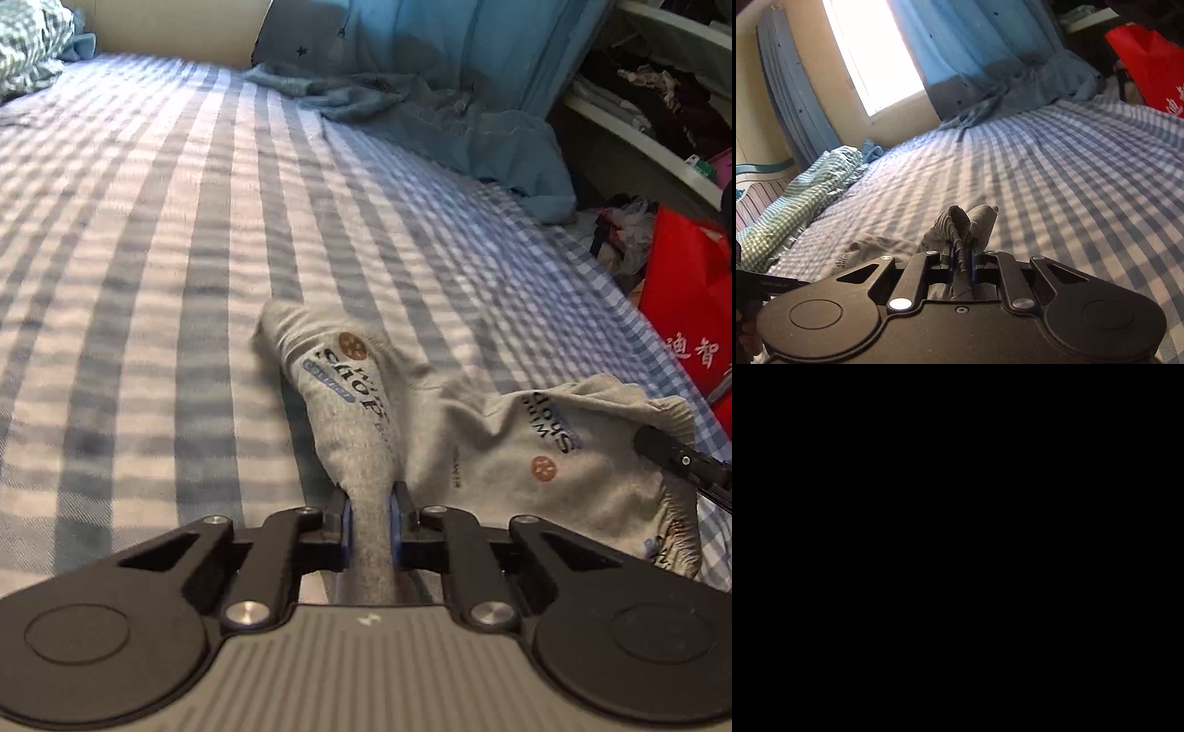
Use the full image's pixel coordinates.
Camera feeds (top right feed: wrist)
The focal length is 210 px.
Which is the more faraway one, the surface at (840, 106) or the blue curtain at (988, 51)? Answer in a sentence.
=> I'd go with the surface at (840, 106).
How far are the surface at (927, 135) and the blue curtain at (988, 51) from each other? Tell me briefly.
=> Approximately 672 mm.
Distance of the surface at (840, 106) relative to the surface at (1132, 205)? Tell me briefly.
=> Straight line: 1701 mm.
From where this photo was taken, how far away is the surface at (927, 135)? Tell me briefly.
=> 1231 mm or so.
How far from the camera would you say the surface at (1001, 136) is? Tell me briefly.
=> Roughly 638 mm from the viewpoint.
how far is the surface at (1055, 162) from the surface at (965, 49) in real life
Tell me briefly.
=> Close to 1094 mm.
